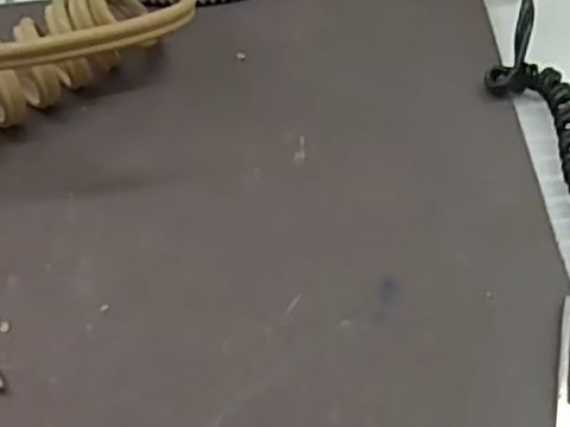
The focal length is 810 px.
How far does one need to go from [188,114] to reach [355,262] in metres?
0.094

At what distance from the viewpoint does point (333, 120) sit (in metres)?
0.310

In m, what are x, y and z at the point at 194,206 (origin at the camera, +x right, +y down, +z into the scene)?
(-0.033, -0.002, 0.291)

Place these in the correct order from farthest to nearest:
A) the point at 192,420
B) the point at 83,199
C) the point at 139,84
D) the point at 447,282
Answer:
the point at 139,84
the point at 83,199
the point at 447,282
the point at 192,420

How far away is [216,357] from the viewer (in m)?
0.253

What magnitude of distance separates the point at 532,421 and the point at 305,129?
0.134 meters

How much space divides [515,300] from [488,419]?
4.1 centimetres

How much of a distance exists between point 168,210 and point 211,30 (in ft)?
0.288

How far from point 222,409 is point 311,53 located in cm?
15.1

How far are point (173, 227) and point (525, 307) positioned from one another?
12.1 cm

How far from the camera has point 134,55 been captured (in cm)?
33.4

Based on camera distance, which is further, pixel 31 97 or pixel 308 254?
pixel 31 97

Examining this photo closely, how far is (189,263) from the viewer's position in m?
0.275

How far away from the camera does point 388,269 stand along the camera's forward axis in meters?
0.270

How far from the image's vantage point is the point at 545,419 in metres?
0.230

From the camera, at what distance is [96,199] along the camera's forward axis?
11.72 inches

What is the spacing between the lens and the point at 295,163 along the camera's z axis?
30.0cm

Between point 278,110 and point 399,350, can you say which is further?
point 278,110

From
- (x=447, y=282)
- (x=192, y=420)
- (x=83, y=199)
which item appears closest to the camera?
(x=192, y=420)

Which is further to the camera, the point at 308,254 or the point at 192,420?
the point at 308,254

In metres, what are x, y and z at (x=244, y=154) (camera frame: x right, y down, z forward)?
(-0.015, -0.022, 0.304)

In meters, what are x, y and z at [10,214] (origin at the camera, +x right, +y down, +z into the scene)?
(-0.100, 0.000, 0.295)

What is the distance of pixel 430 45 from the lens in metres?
0.330
